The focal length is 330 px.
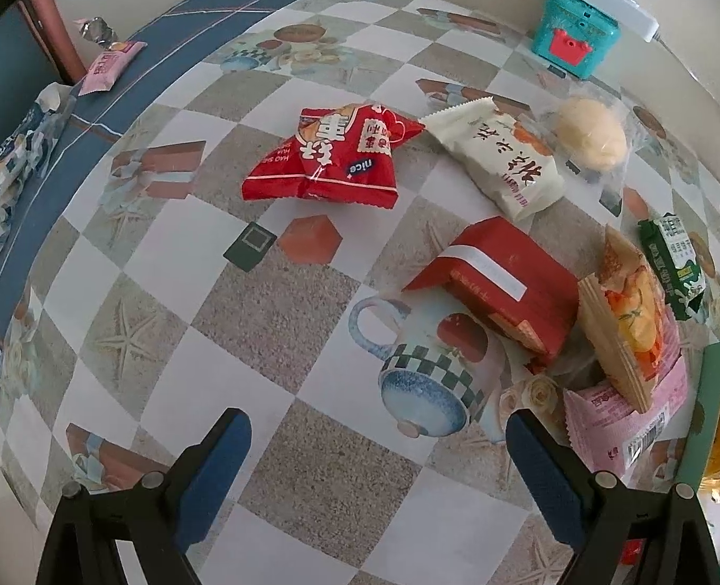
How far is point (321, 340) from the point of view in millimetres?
148

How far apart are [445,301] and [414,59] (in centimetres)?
21.2

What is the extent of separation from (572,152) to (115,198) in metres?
0.320

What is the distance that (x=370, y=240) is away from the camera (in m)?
0.164

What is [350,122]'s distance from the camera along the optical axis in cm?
13.5

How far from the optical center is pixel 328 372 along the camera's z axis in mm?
143

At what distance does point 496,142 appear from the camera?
0.165m

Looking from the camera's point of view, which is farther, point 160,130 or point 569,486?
point 160,130

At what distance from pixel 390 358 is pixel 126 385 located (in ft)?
0.470

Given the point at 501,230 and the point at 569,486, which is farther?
the point at 501,230

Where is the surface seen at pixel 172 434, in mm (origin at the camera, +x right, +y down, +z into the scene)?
(-95, 68, 131)

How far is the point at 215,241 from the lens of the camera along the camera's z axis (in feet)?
0.537

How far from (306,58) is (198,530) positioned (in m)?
0.302

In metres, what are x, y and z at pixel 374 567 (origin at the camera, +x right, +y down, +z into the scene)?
(0.005, 0.128, 0.112)

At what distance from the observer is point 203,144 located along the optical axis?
0.616 ft

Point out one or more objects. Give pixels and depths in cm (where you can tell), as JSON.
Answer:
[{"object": "red box", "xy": [499, 286], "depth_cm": 13.0}, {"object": "white packet", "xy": [504, 161], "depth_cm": 16.1}, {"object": "green packet", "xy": [676, 268]}, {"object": "wrapped bun", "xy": [592, 135], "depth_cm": 15.7}, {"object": "orange-yellow packet", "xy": [626, 328], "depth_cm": 9.8}, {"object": "teal box", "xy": [573, 30]}]

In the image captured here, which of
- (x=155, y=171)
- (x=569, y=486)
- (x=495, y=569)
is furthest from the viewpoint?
(x=155, y=171)

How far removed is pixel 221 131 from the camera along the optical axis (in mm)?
191
